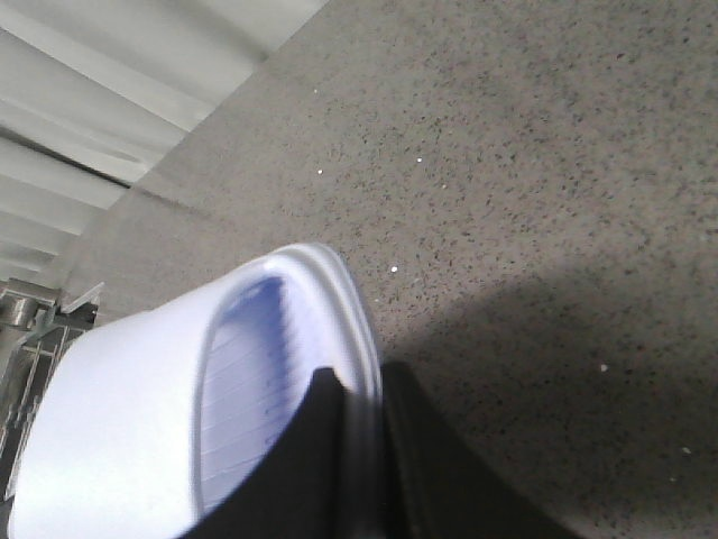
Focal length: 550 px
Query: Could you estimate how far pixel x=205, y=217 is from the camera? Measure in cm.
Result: ~64.4cm.
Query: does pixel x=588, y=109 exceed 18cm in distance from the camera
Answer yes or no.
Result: Yes.
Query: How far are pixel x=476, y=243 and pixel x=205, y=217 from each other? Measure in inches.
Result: ~16.4in.
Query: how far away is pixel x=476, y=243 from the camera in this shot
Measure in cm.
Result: ~31.4cm.
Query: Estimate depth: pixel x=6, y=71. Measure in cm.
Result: ~69.4cm.
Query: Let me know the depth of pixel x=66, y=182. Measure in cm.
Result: ~94.5cm.
